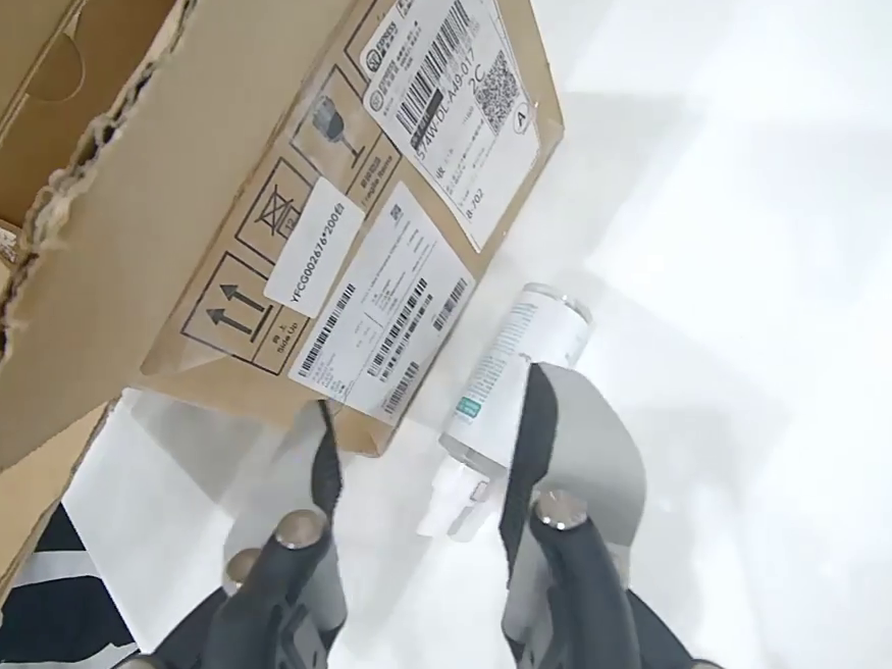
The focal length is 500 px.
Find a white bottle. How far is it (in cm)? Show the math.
Location: (544, 326)
Opposite edges: (427, 535), (566, 294)
Size in pixels = √((566 - 427)² + (535 - 294)²) = 278 px
True size ≈ 14.9 cm
Distance = focal length × true size / size in pixels = 500 × 14.9 / 278 = 26.8 cm
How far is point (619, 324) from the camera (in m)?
0.265
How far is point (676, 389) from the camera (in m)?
0.243
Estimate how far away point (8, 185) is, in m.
0.310
